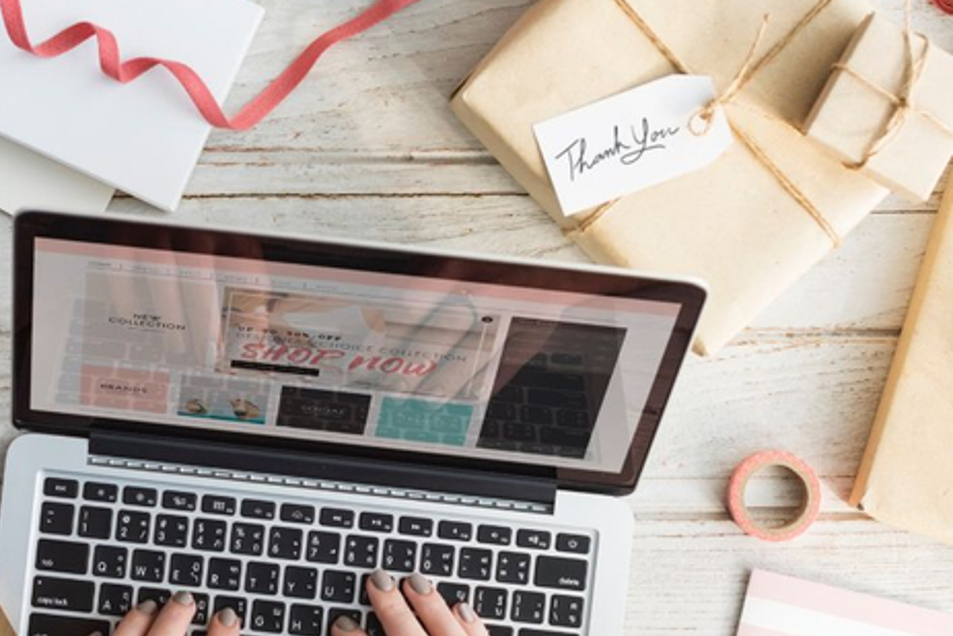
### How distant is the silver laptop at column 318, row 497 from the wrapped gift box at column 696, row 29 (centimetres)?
approx. 30.1 centimetres

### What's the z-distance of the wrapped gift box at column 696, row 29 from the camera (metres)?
approx. 1.033 metres

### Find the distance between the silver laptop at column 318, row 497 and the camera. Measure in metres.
approx. 1.045 metres

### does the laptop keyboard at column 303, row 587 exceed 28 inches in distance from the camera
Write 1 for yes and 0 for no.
1

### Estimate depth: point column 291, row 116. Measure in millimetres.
approx. 1074 millimetres

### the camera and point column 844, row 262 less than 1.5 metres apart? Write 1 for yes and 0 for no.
1

